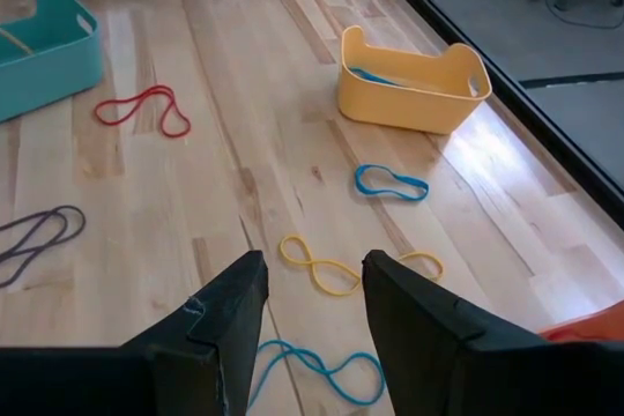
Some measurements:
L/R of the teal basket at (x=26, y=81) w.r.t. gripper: left
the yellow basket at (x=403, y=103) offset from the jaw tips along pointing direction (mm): 292
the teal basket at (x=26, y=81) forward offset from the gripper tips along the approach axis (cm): 25.7
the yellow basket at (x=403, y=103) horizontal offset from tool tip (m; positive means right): +0.108
